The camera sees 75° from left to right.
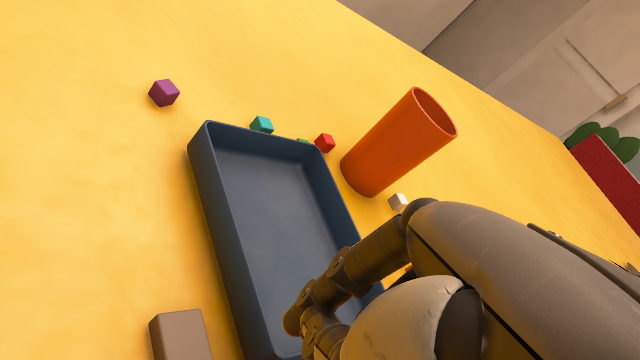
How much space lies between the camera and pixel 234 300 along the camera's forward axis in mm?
291

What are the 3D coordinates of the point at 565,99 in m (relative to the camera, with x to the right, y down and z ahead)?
(2.085, -0.684, 3.577)

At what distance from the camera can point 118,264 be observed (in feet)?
0.884

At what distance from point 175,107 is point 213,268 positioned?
0.167 metres

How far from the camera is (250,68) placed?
0.535 m

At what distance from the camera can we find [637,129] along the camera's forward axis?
3370 millimetres

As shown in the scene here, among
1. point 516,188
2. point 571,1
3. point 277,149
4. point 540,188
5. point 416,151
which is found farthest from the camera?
point 571,1

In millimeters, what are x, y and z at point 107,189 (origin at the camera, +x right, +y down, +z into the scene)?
(-150, 7, 297)

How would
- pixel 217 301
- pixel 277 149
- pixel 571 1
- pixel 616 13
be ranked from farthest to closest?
pixel 571 1
pixel 616 13
pixel 277 149
pixel 217 301

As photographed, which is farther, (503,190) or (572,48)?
(572,48)

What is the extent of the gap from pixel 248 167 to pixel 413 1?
9.228 ft

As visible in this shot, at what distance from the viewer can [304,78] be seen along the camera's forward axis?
0.623 meters

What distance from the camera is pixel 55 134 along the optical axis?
29.6 centimetres

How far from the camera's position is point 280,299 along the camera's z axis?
329 mm

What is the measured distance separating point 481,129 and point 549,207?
28.5cm

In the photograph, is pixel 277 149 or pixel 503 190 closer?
pixel 277 149

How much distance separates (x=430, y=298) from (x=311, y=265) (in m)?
0.306

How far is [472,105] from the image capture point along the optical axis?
1.320m

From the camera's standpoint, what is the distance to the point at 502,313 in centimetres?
6.5

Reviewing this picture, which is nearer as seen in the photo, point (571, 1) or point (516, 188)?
point (516, 188)

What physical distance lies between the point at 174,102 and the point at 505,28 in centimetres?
451.8

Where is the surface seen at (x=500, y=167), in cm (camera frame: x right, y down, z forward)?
(46.2, -3.2, 107.8)

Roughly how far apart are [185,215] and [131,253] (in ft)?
0.185
